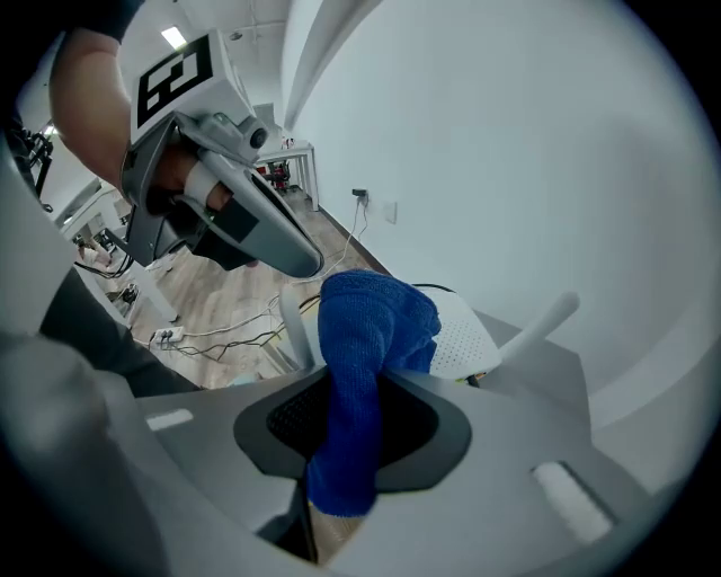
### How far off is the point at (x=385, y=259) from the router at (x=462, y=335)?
Approx. 67.6 cm.

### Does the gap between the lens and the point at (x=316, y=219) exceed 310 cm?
No.

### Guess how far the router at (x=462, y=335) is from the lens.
Approx. 16.7 cm.

